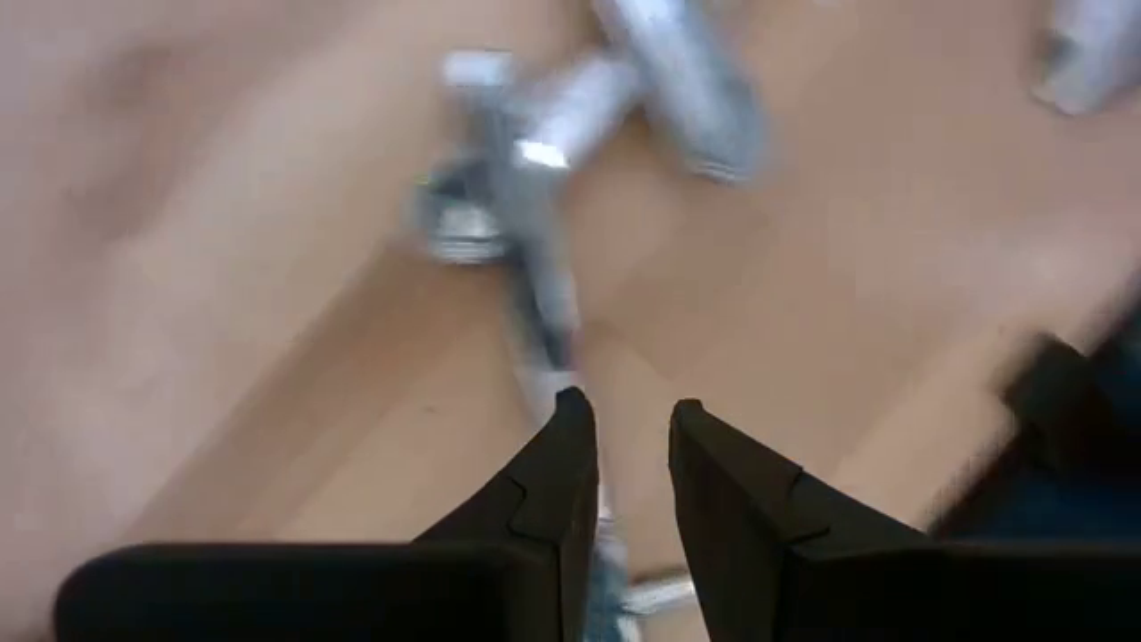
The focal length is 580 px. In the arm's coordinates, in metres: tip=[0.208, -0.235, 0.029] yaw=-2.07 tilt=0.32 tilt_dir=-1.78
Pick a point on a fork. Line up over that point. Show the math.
Fork: at (535, 286)
Going straight down, the gripper lands at: (575, 371)
Error right in the picture ≈ -0.011 m
Error up in the picture ≈ 0.022 m
Picture right, in the arm's axes = (cos(yaw), sin(yaw)) = (cos(-2.07), sin(-2.07)) = (-0.479, -0.878)
Picture up, in the arm's axes = (-sin(yaw), cos(yaw)) = (0.878, -0.479)
Move = error right × picture right + error up × picture up = -0.011 × (-0.479, -0.878) + 0.022 × (0.878, -0.479) = (0.025, -0.001) m
Goal = tip + move = (0.208, -0.235) + (0.025, -0.001) = (0.233, -0.236) m
Length of the move = √(0.025² + (-0.001)²) = 0.025 m
Lined up already (within 0.02 m)? 0.025 ≥ 0.02, so no
